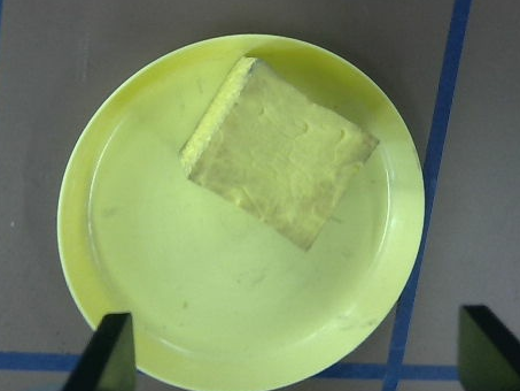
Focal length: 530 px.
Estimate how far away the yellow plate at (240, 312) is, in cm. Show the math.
Actual span ≈ 18.6 cm
Edges: (109, 98), (374, 327)
Span in the image = √((374 − 109)² + (327 − 98)²) = 350 px
Depth = focal length × actual span / span in the image = 530 × 18.6 / 350 = 28.2 cm
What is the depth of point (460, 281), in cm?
31.6
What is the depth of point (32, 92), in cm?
25.2
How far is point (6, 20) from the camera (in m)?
0.245
